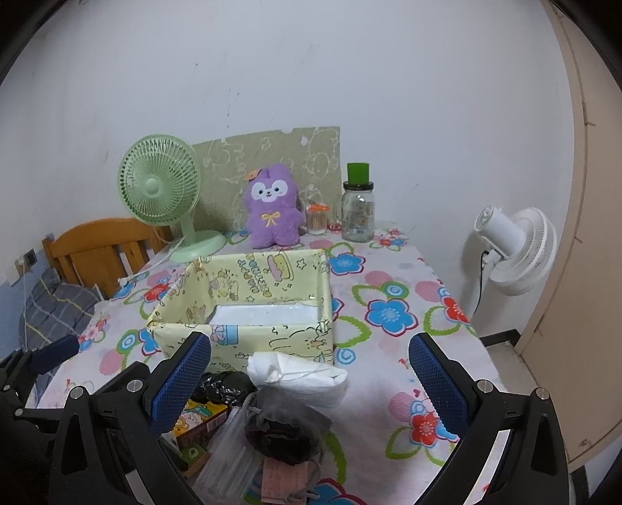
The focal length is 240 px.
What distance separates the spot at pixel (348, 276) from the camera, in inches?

Roughly 17.5 inches.

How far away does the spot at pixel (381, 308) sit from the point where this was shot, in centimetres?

Roughly 35.9 centimetres.

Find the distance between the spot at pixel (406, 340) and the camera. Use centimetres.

Roughly 29.5 centimetres.

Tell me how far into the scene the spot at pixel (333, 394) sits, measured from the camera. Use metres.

Roughly 0.199 metres.

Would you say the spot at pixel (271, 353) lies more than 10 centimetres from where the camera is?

Yes.

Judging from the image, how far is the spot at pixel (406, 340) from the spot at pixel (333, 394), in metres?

Roughly 0.147 metres.

